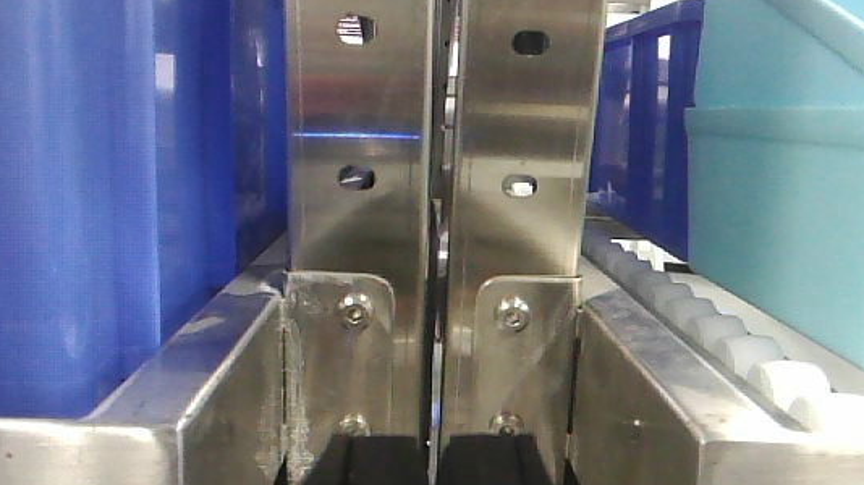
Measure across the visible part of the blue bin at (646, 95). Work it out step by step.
Actual span ≈ 15.6 cm
Opposite edges: (637, 230), (652, 11)
Span in the image = √((652 − 637)² + (230 − 11)²) = 220 px
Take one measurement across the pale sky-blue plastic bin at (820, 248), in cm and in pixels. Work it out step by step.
Actual span ≈ 9.6 cm
Opposite edges: (820, 107), (820, 341)
Span in the image = 341 − 107 = 234 px
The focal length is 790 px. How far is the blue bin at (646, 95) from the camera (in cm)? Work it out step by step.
Distance from the camera = focal length × actual span ÷ span in the image = 790 × 15.6 ÷ 220 = 56.0 cm
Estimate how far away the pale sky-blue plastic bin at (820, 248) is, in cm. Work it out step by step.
Distance from the camera = focal length × actual span ÷ span in the image = 790 × 9.6 ÷ 234 = 32.4 cm
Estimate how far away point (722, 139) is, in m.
0.429
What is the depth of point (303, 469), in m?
0.300
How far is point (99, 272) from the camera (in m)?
0.227
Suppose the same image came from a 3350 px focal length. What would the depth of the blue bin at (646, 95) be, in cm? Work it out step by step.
Distance from the camera = focal length × actual span ÷ span in the image = 3350 × 15.6 ÷ 220 = 237.5 cm
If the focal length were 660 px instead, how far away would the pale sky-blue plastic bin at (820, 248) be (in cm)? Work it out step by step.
Distance from the camera = focal length × actual span ÷ span in the image = 660 × 9.6 ÷ 234 = 27.1 cm
